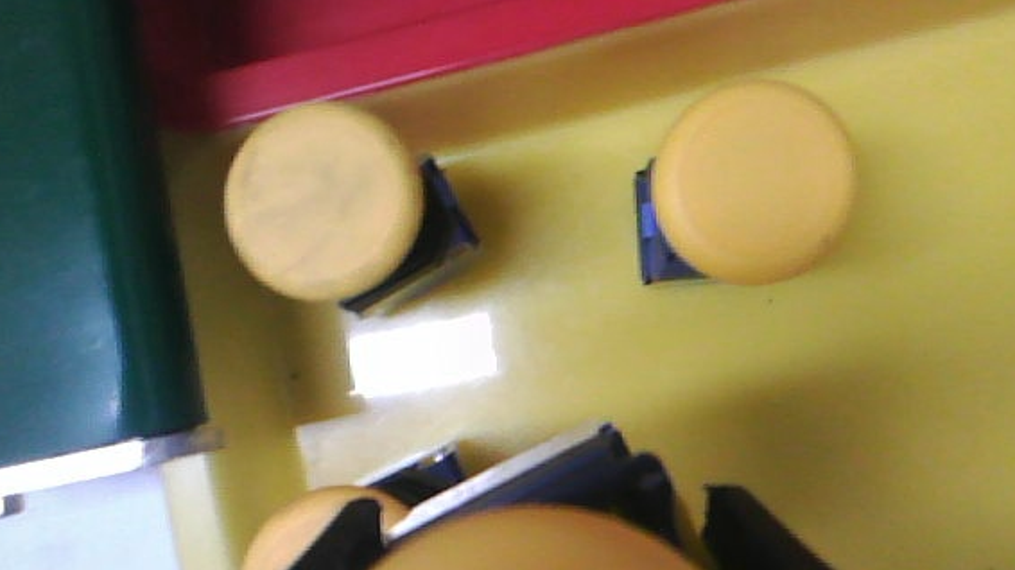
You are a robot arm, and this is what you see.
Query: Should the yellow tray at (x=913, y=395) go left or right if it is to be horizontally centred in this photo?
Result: left
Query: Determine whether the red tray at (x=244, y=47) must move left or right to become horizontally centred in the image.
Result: right
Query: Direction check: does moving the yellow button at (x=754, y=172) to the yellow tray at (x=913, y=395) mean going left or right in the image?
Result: right
